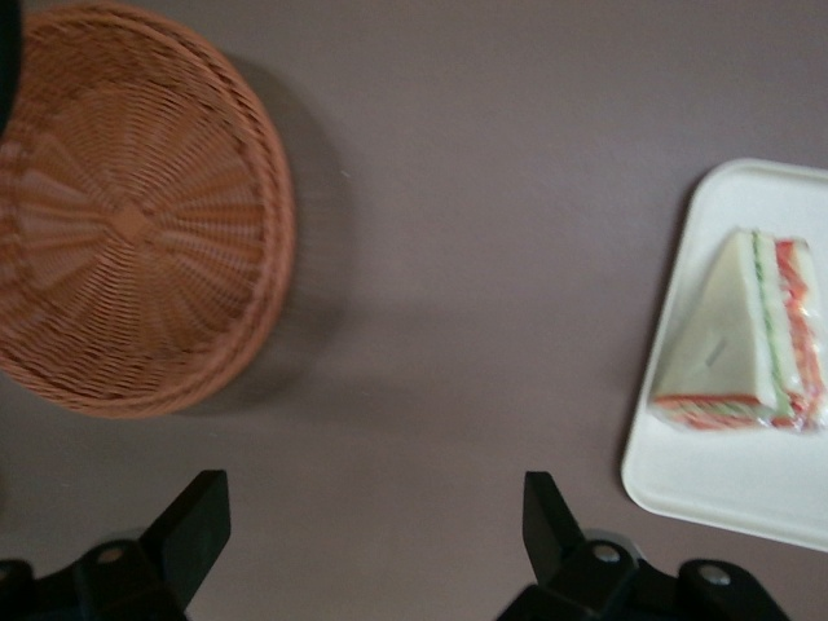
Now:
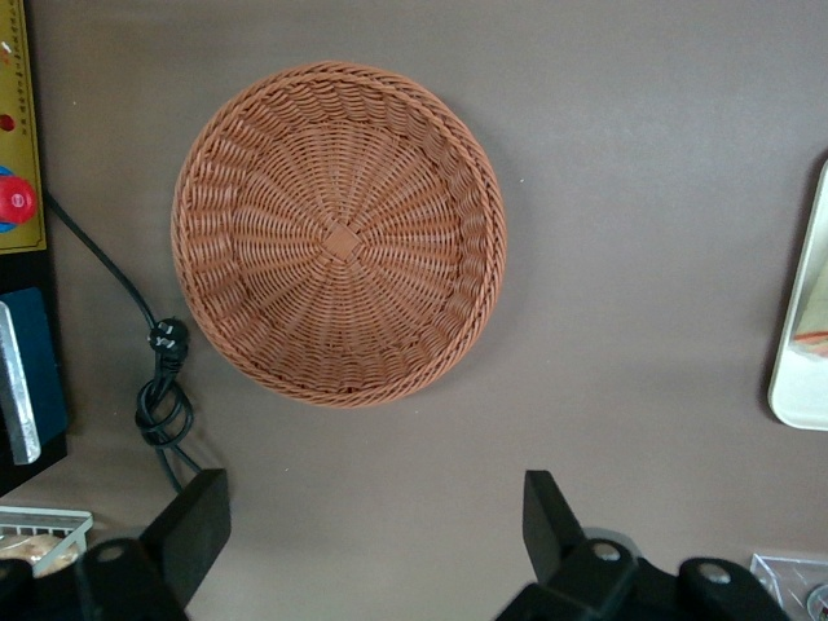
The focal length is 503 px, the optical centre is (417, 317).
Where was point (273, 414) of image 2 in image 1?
[54, 417]
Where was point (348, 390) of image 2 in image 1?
[113, 396]
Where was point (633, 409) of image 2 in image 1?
[461, 465]
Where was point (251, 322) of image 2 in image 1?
[24, 305]
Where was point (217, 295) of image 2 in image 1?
out of view
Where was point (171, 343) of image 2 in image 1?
out of view
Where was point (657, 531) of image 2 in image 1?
[485, 619]
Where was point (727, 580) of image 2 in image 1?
on the gripper
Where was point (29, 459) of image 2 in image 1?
out of view
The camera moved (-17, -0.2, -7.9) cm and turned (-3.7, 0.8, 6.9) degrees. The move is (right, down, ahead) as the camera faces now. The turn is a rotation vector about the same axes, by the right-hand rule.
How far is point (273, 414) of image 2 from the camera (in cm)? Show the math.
In image 1: (54, 417)
Lens distortion: small
Without the rotation = (54, 417) rotated by (3.7, -0.8, -6.9) degrees = (61, 427)
Shift in x = 61 − 273 = -212 px
Pixels from centre = 61 − 417 = -356 px
Depth = (focal length × move right − pixels from centre × move ahead) ÷ shift = (503 × (-17) − (-356) × (-7.9)) ÷ (-212) = (-8551 − 2812.4) ÷ (-212) = -11363.4 ÷ (-212) = 53.6 cm
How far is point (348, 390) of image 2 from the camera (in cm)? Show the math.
In image 1: (113, 396)
Lens distortion: small
Without the rotation = (113, 396) rotated by (3.7, -0.8, -6.9) degrees = (116, 400)
Shift in x = 116 − 348 = -232 px
Pixels from centre = 116 − 417 = -301 px
Depth = (focal length × move right − pixels from centre × move ahead) ÷ shift = (503 × (-17) − (-301) × (-7.9)) ÷ (-232) = (-8551 − 2377.9) ÷ (-232) = -10928.9 ÷ (-232) = 47.1 cm
